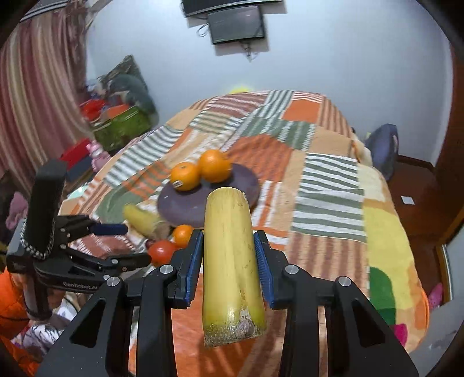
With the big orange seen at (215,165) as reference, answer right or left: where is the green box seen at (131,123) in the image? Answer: left
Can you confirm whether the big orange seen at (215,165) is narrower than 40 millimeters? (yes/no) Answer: no
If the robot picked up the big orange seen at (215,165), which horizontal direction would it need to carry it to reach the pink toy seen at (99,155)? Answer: left
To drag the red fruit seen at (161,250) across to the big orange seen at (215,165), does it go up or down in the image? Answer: up
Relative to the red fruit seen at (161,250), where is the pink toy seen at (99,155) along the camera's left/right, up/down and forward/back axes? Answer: left by 682 millimeters, up by 298 millimeters and forward by 647 millimeters
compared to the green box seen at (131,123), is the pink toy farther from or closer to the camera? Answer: closer
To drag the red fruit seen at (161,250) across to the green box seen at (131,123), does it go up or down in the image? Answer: up
